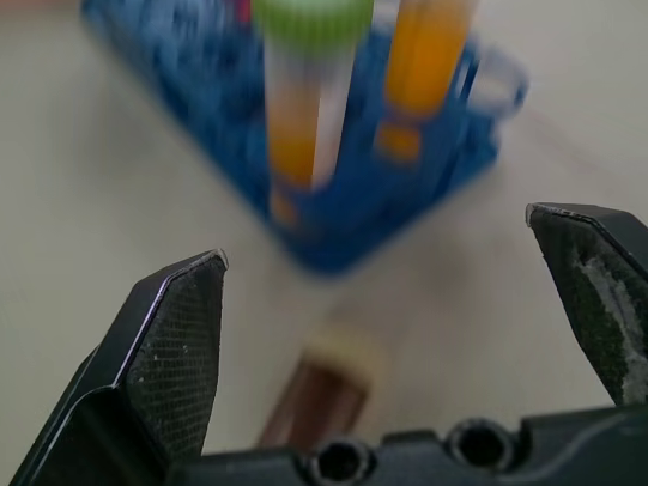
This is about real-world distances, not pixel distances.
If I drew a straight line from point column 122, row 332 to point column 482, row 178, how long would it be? Estimated: 19.7 cm.
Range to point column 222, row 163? 21.7 cm from the camera.
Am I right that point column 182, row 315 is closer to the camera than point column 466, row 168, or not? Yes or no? yes
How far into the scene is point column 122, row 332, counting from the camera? The camera is 6.9 cm from point column 122, row 332.
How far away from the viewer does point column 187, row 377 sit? Point column 187, row 377 sits about 7.9 cm away.
